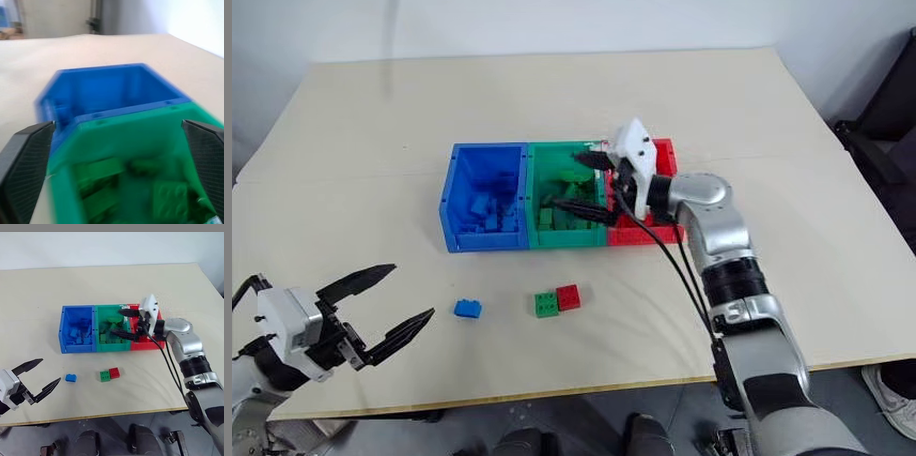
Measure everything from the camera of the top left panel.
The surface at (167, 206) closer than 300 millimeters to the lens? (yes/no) Yes.
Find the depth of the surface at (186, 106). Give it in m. I'd estimate 0.212 meters.
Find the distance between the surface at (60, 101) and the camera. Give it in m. That's 0.269 meters.
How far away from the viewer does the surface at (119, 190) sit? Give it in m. 0.199 meters.
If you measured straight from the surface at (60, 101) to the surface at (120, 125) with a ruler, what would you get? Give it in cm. I'd say 12.3 centimeters.
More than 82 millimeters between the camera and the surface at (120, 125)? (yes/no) Yes.
